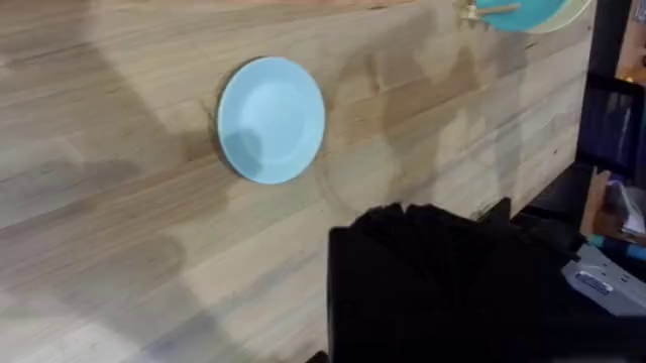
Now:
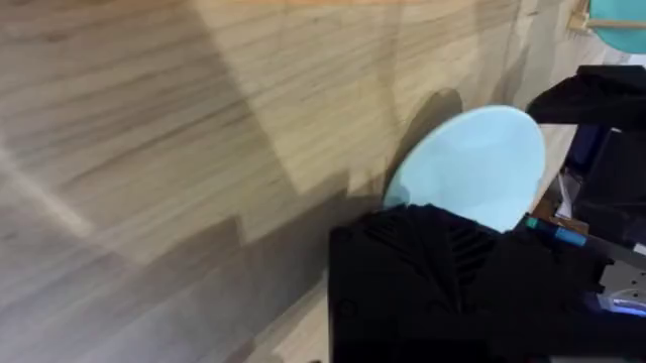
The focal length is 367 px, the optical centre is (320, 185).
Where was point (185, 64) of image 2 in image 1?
[42, 27]
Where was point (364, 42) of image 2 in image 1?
[165, 22]
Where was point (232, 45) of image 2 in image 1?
[67, 20]
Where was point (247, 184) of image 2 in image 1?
[92, 88]
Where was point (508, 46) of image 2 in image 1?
[350, 31]
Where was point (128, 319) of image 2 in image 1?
[29, 140]
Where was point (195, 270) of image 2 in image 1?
[66, 127]
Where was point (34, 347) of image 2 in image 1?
out of view
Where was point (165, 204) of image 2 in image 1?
[41, 87]
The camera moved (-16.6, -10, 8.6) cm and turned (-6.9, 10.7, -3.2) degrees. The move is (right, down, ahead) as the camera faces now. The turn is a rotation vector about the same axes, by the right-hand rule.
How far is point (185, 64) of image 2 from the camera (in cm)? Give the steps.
Same point in image 1: (42, 27)
Lens distortion: small
With the camera's turn undone = (42, 27) rotated by (6.9, -10.7, 3.2) degrees = (-100, -89)
Disparity in x = -100 - 185 = -285 px
Pixels from centre = -100 - 320 = -420 px
Depth = (focal length * move right - pixels from centre * move ahead) / disparity = (367 * (-16.6) - (-420) * 8.6) / (-285) = (-6092.2 - (-3612)) / (-285) = -2480.2 / (-285) = 8.7 cm
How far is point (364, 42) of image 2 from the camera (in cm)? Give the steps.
Same point in image 1: (165, 22)
Lens distortion: small
With the camera's turn undone = (165, 22) rotated by (6.9, -10.7, 3.2) degrees = (74, -68)
Disparity in x = 74 - 364 = -290 px
Pixels from centre = 74 - 320 = -246 px
Depth = (focal length * move right - pixels from centre * move ahead) / disparity = (367 * (-16.6) - (-246) * 8.6) / (-290) = (-6092.2 - (-2115.6)) / (-290) = -3976.6 / (-290) = 13.7 cm
